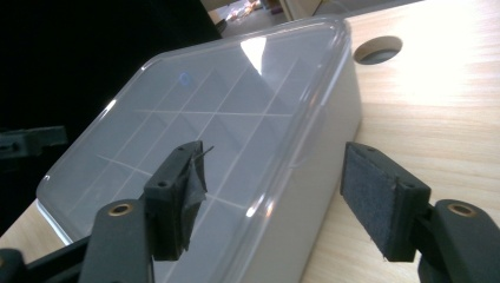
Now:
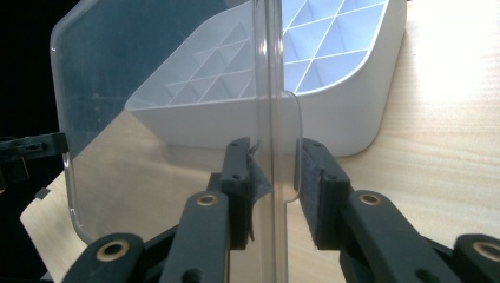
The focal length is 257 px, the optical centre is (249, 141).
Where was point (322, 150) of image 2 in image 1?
on the gripper
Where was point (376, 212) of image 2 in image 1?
on the gripper
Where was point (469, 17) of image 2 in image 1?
[425, 127]
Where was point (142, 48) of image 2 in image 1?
out of view
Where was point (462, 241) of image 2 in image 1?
on the gripper
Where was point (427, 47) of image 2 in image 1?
hidden
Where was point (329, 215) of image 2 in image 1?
on the gripper
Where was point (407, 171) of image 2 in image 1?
out of view
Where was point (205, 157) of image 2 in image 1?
out of view
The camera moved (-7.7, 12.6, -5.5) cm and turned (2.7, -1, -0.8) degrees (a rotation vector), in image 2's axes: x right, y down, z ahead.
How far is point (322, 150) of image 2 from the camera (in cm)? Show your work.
Match in image 1: it moves with the camera, so can't triangulate
Estimated depth ≈ 9.2 cm
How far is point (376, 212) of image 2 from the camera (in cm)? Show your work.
Match in image 1: it moves with the camera, so can't triangulate
Estimated depth ≈ 6.4 cm
